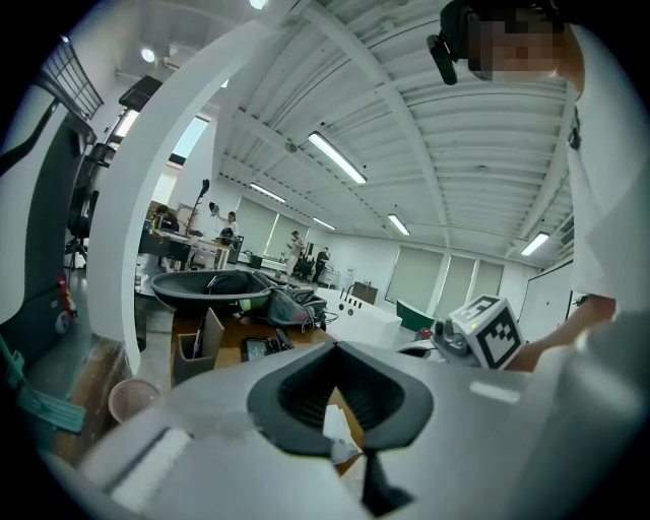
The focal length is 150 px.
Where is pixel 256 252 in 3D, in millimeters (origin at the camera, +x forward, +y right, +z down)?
(4939, -2461, -370)

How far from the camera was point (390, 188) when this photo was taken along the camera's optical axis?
2705mm

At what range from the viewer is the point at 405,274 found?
14.165ft

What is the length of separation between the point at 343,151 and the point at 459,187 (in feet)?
6.422

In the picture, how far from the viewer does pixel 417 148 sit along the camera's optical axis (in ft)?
4.650

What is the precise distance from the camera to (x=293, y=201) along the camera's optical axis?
15.566ft

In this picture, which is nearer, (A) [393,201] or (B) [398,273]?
(A) [393,201]

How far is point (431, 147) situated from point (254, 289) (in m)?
2.440

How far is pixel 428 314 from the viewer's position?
380.9 cm

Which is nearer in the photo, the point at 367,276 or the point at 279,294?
the point at 279,294

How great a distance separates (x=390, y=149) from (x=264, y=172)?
126.00 inches

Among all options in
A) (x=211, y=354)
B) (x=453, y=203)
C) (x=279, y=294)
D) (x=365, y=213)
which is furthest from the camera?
(x=365, y=213)

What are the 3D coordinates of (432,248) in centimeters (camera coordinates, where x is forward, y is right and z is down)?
(403.1, 305.3, -44.2)

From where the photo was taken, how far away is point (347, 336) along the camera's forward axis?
2183 mm

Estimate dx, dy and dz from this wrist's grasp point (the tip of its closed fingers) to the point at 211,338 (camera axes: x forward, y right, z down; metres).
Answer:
(0.106, -0.214, 0.080)

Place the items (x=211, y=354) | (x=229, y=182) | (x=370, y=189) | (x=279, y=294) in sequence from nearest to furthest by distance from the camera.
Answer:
(x=211, y=354) → (x=279, y=294) → (x=370, y=189) → (x=229, y=182)

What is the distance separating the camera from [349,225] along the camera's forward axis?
5.228 meters

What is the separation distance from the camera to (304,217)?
513.2cm

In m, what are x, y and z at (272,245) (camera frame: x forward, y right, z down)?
(5.019, -1.902, -0.611)

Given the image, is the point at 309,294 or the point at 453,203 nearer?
the point at 309,294

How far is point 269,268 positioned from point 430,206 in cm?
493.7

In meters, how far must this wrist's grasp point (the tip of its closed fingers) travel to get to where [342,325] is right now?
2.365

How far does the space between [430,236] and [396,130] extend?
3238mm

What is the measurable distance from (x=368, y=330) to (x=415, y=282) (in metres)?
2.940

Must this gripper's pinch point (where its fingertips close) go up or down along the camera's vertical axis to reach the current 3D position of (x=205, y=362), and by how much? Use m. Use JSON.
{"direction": "down", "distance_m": 0.113}

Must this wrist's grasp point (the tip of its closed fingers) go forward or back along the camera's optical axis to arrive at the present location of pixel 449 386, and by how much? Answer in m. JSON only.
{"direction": "back", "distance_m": 0.067}

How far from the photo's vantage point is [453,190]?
1998mm
